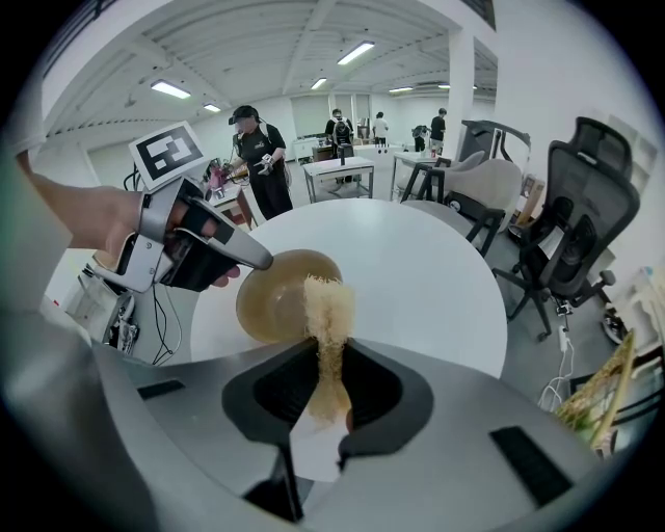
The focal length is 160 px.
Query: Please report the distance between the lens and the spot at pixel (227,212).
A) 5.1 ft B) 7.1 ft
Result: A
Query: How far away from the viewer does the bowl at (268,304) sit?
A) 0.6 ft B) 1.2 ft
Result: A
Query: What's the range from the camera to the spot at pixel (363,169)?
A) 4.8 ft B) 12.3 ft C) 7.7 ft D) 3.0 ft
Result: A
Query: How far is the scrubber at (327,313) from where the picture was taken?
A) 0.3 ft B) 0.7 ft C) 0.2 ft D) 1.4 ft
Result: A
